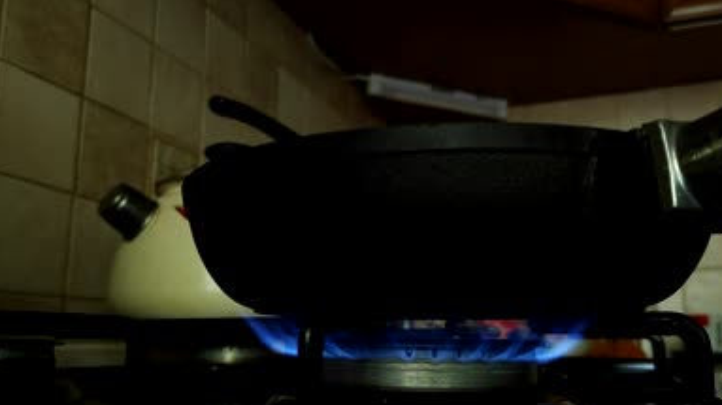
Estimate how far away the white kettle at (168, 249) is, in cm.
61.8
